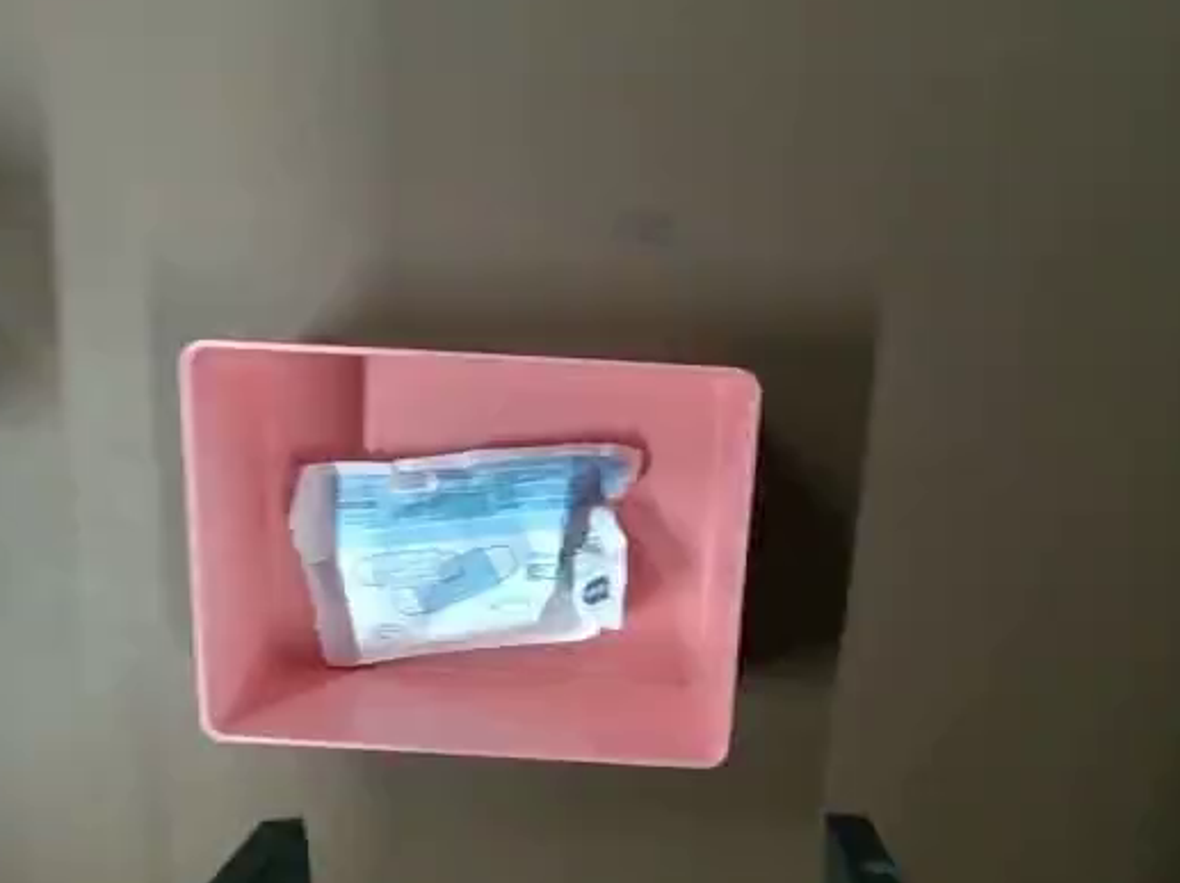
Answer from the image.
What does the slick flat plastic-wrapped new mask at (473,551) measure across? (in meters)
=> 0.118 m
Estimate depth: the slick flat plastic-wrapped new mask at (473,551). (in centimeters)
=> 50.7 cm
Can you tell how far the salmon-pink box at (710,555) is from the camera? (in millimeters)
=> 528 mm
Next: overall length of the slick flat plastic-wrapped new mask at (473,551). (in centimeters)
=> 18.6 cm
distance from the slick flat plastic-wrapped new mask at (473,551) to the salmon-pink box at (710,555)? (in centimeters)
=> 14.0 cm
